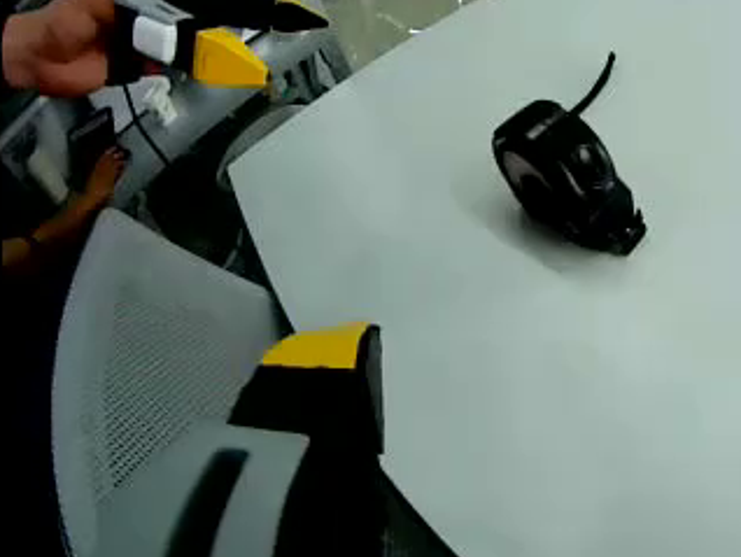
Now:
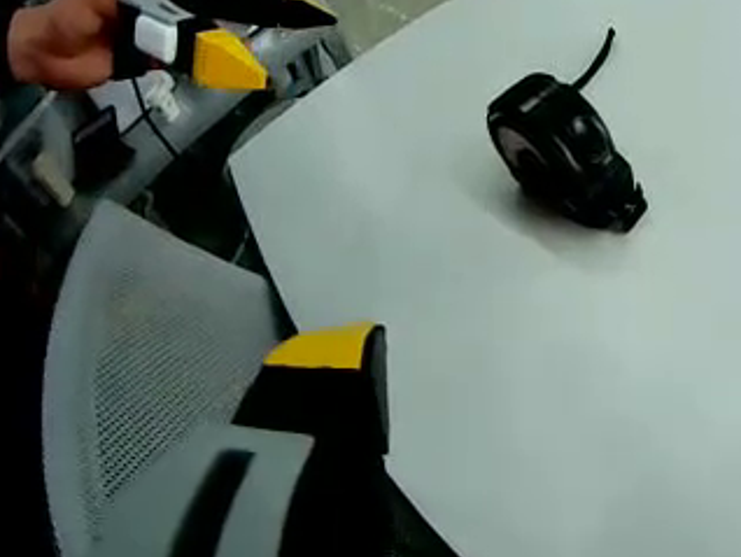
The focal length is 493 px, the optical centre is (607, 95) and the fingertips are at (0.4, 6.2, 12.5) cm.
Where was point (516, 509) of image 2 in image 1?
[517, 514]
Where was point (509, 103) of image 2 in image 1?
[514, 129]
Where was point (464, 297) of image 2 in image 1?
[467, 312]
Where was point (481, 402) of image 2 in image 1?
[483, 412]
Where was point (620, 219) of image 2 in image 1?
[621, 242]
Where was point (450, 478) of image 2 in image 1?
[449, 481]
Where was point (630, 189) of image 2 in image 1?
[630, 214]
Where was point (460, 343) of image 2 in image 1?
[462, 356]
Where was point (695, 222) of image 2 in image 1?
[695, 241]
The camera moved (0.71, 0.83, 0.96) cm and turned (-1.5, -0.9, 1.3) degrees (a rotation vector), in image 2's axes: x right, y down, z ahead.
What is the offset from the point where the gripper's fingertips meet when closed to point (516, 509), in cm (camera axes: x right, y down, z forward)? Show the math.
In image 1: (517, 514)
Lens distortion: too large to triangulate
Depth by eye: about 16.7 cm
Right of the camera: about -4.3 cm
Down from the camera: about 19.4 cm
From the fingertips = (right, down, depth) - fingertips = (-4.3, 19.4, 16.7) - (0.4, 6.2, 12.5) = (-4.7, 13.2, 4.2) cm
Between the fingers? no
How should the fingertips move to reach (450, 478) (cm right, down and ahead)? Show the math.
In image 1: (449, 481)
Lens distortion: too large to triangulate
Depth by eye: about 18.3 cm
Right of the camera: about -7.9 cm
Down from the camera: about 19.3 cm
From the fingertips = (right, down, depth) - fingertips = (-7.9, 19.3, 18.3) - (0.4, 6.2, 12.5) = (-8.3, 13.1, 5.8) cm
Between the fingers? no
